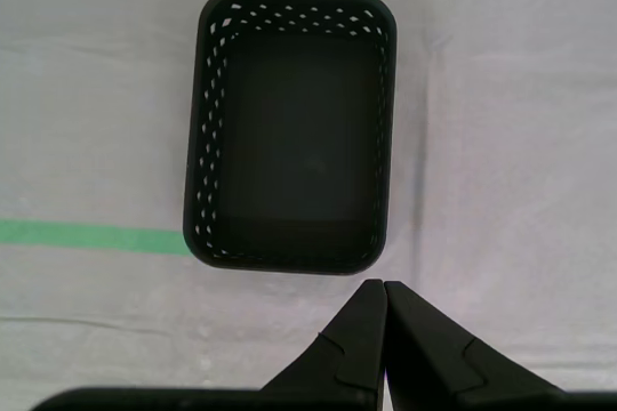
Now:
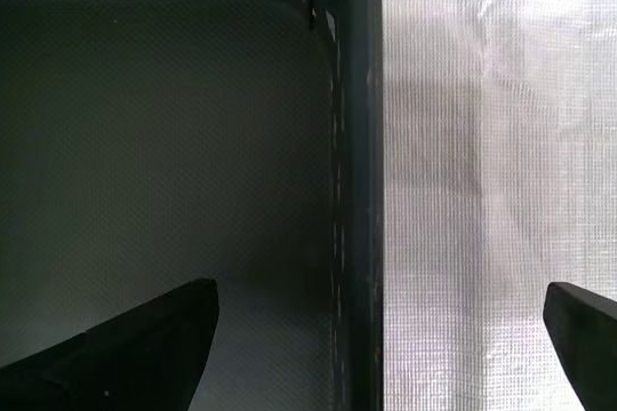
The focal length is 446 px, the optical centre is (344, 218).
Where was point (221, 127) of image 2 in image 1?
[341, 81]
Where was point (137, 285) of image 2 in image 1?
[309, 132]
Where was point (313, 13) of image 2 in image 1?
[375, 46]
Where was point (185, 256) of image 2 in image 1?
[326, 123]
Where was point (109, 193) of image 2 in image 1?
[302, 101]
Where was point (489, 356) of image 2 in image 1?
[427, 164]
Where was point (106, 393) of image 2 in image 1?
on the gripper
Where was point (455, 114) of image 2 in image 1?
[420, 82]
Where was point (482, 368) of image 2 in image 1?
[425, 168]
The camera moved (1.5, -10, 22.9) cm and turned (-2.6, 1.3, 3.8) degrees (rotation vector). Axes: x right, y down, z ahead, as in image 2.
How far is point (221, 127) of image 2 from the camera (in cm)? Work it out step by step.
Same point in image 1: (341, 81)
Lens distortion: small
Corrected for the turn = (341, 81) rotated by (2.6, -1.3, -3.8) degrees = (321, 59)
Parallax in x = 321 - 221 = 100 px
Pixels from centre = 321 - 344 = -23 px
Depth = (focal length * move right - pixels from centre * move ahead) / parallax = (446 * 1.5 - (-23) * 22.9) / 100 = (669 - (-526.7)) / 100 = 1195.7 / 100 = 12.0 cm
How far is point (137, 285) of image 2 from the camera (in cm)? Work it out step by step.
Same point in image 1: (309, 132)
Lens distortion: small
Corrected for the turn = (309, 132) rotated by (2.6, -1.3, -3.8) degrees = (292, 113)
Parallax in y = 113 - 285 = -172 px
Pixels from centre = 113 - 218 = -105 px
Depth = (focal length * move down - pixels from centre * move ahead) / parallax = (446 * (-10) - (-105) * 22.9) / (-172) = (-4460 - (-2404.5)) / (-172) = -2055.5 / (-172) = 12.0 cm
